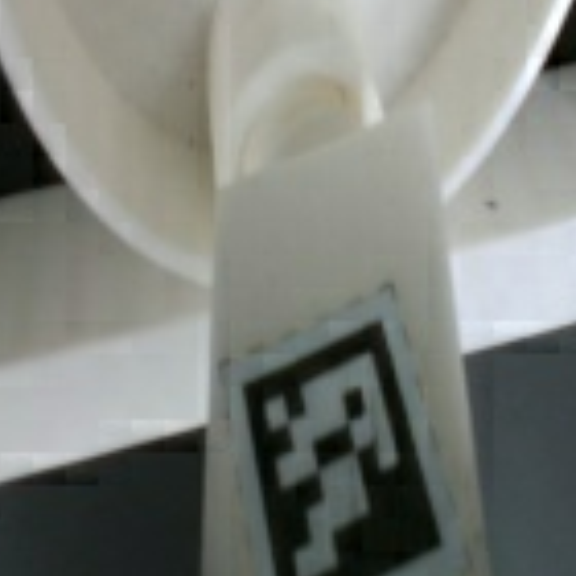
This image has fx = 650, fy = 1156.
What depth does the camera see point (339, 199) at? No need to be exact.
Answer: 9 centimetres
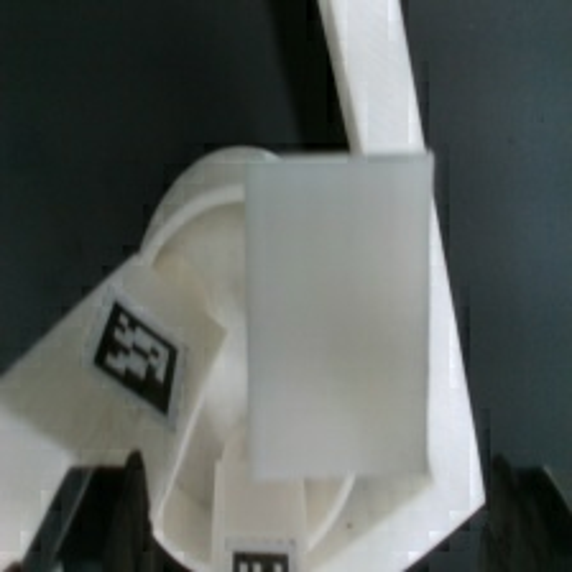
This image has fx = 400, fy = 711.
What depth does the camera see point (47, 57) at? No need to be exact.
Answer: 15 centimetres
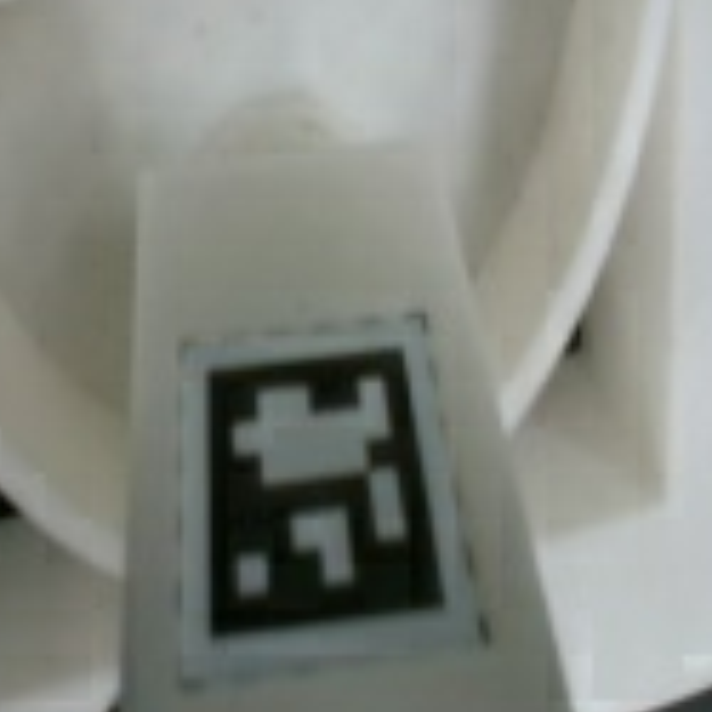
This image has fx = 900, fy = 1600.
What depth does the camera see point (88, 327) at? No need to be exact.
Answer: 13 centimetres
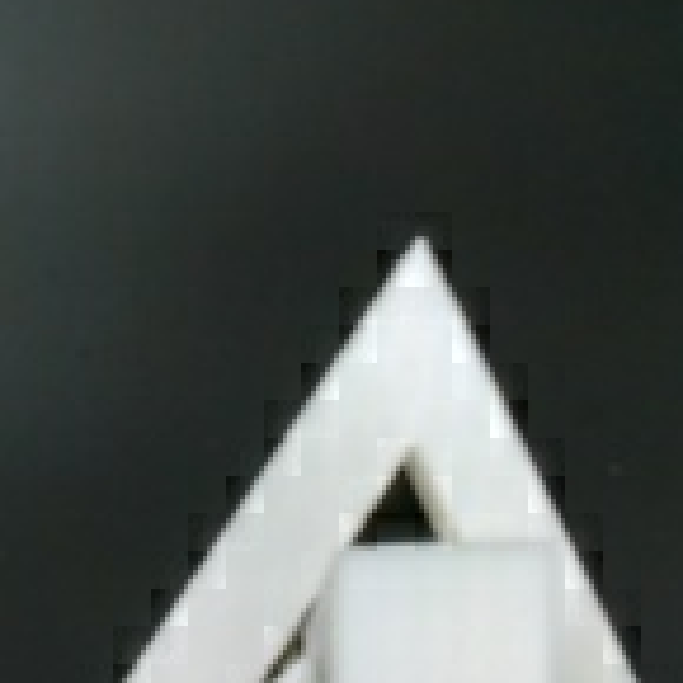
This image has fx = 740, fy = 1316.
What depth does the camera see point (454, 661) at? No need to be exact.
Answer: 11 centimetres
